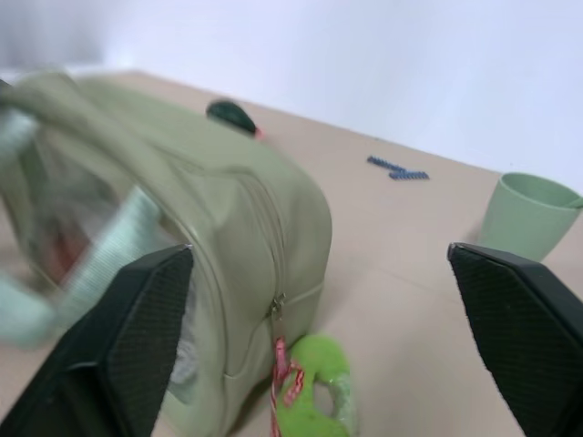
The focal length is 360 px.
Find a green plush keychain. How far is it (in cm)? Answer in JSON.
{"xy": [319, 360], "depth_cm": 24.4}
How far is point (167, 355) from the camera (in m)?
0.081
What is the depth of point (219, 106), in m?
0.605
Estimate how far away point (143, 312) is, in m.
0.069
